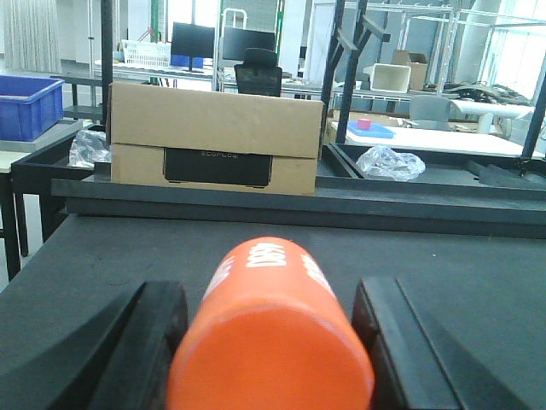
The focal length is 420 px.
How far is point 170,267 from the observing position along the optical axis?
76.8 centimetres

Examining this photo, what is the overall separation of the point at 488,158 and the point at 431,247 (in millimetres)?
1195

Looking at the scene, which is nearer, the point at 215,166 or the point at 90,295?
the point at 90,295

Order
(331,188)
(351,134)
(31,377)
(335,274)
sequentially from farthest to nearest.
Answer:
(351,134), (331,188), (335,274), (31,377)

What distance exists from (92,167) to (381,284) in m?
1.245

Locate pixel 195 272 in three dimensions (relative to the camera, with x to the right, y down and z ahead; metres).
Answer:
(-0.122, 0.155, 0.764)

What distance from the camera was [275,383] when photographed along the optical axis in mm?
84

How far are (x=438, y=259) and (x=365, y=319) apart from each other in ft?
2.931

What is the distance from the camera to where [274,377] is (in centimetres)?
8.4

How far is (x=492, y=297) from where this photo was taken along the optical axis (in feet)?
2.564

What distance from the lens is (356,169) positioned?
153.9 centimetres

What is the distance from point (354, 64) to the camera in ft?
5.199

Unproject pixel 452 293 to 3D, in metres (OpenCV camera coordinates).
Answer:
(0.348, 0.197, 0.782)

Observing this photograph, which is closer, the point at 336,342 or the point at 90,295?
the point at 336,342

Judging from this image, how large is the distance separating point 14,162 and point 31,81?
1.544 ft

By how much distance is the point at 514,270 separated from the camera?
2.921ft

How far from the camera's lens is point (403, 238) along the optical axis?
0.980m

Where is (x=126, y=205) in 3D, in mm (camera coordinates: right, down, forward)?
(-301, 42, 931)

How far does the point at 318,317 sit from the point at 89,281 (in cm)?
70.3

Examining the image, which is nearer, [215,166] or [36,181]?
[215,166]

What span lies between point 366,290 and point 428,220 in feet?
3.256

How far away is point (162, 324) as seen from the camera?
0.088m

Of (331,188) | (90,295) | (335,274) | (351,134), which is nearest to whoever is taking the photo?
(90,295)
